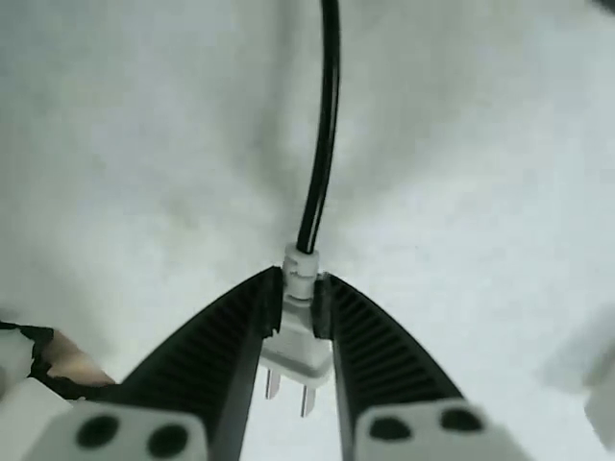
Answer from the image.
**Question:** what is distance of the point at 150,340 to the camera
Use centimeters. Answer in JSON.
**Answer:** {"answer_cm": 17.5}

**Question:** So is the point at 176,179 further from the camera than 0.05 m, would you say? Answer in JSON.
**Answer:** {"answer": true}

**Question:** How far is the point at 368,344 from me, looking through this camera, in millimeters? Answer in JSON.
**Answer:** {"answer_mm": 100}

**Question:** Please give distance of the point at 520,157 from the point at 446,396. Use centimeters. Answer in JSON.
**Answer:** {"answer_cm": 6.3}

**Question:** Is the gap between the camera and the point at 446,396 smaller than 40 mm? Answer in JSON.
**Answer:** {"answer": false}

